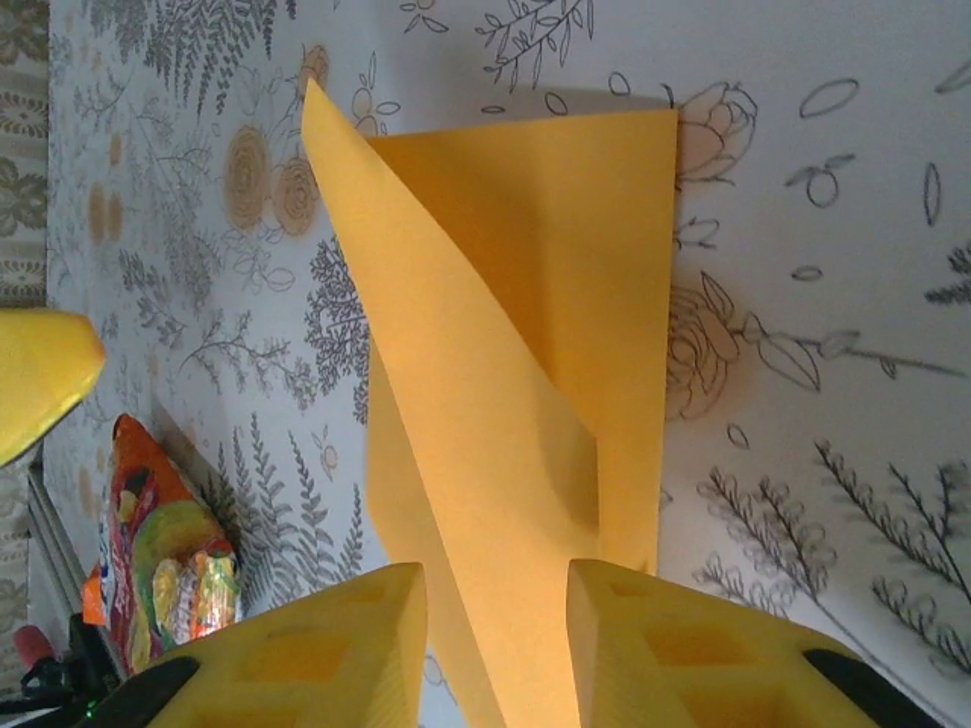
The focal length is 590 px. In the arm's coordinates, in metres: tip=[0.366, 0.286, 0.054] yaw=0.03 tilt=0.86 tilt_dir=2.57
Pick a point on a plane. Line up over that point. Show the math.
Plane: at (501, 349)
Spot straight below the gripper: (587, 552)
Error right in the picture ≈ -0.011 m
Error up in the picture ≈ 0.038 m
Picture right, in the arm's axes = (cos(yaw), sin(yaw)) = (cos(0.03), sin(0.03)) = (1.000, 0.030)
Picture up, in the arm's axes = (-sin(yaw), cos(yaw)) = (-0.030, 1.000)
Move = error right × picture right + error up × picture up = -0.011 × (1.000, 0.030) + 0.038 × (-0.030, 1.000) = (-0.012, 0.038) m
Goal = tip + move = (0.366, 0.286) + (-0.012, 0.038) = (0.354, 0.324) m
Length of the move = √((-0.012)² + 0.038²) = 0.040 m
Lined up before moving (within 0.02 m)? 0.040 ≥ 0.02, so no
